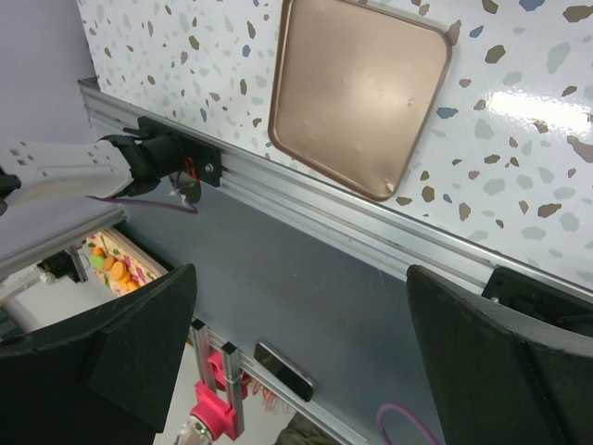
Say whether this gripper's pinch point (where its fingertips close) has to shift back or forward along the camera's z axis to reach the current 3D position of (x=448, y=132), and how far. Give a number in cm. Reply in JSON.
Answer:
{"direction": "forward", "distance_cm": 20.2}

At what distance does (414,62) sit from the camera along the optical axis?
13.33 inches

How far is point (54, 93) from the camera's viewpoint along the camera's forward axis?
69.0 cm

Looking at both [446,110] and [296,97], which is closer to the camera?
[446,110]

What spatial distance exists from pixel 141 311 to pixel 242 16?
430 millimetres

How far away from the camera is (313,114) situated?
0.432 m

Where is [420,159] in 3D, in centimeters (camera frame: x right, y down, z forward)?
(12.2, -7.2, 38.2)

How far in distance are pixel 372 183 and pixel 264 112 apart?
17.3 centimetres

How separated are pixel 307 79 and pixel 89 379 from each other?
0.398 meters

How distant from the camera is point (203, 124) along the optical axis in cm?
56.2

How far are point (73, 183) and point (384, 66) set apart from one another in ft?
1.198

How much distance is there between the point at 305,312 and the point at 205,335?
402 mm

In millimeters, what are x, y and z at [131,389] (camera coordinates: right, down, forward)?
(-45, 42, 94)

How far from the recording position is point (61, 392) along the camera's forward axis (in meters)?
0.067

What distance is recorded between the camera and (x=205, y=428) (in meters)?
0.987

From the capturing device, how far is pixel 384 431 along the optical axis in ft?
2.112

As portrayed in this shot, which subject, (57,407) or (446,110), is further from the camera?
(446,110)

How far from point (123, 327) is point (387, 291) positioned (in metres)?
0.435

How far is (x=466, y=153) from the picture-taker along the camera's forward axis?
1.150 ft

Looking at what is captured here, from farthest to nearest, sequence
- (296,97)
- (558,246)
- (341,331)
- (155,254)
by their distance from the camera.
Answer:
(155,254) → (341,331) → (296,97) → (558,246)

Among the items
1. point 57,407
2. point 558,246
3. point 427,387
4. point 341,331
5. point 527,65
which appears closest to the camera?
point 57,407

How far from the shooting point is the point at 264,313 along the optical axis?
710mm

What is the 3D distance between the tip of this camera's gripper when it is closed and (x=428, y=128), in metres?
0.272

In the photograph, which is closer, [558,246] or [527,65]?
[527,65]

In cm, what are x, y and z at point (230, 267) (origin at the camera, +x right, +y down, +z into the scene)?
(-14.2, 7.6, 70.7)

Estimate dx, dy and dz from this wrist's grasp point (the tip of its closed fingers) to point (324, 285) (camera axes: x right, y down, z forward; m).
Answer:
(0.034, 0.069, 0.412)

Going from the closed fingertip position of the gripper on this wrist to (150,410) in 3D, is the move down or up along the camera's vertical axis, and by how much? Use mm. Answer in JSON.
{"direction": "down", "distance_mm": 35}
